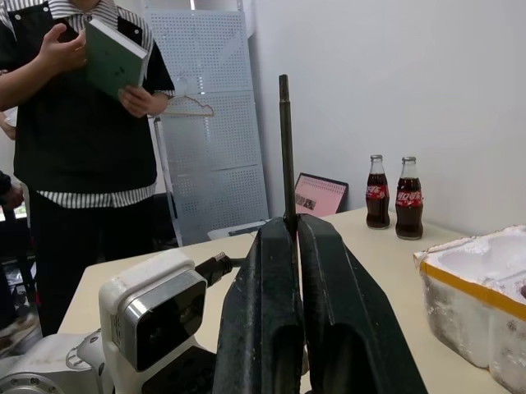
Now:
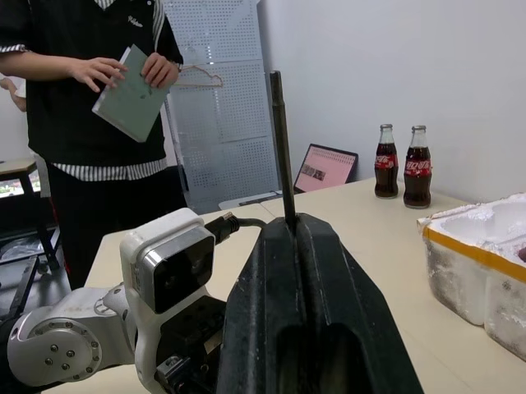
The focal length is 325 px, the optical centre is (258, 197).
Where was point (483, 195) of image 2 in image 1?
[475, 227]
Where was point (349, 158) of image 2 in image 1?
[339, 188]
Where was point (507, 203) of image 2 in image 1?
[503, 237]
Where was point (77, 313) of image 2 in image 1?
[46, 366]
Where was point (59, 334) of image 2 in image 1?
[22, 392]
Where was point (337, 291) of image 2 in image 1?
on the gripper
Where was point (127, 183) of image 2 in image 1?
[112, 210]
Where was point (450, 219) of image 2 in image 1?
[447, 253]
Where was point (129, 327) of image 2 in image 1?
[105, 384]
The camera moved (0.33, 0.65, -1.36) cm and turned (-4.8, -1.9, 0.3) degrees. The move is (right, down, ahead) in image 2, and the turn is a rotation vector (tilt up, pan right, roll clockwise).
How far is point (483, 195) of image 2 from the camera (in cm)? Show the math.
Match in image 1: (475, 227)
Lens distortion: small
With the camera's turn undone = (475, 227) rotated by (4.8, 1.9, -0.3) degrees = (490, 199)
Parallax in x = 490 − 483 = 7 px, too small to triangulate
Depth ≈ 64.4 cm
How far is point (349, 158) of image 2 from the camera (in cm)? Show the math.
Match in image 1: (339, 188)
Lens distortion: small
With the camera's turn undone = (339, 188) rotated by (4.8, 1.9, -0.3) degrees = (351, 160)
Parallax in x = 351 − 349 = 2 px, too small to triangulate
Depth ≈ 104.6 cm
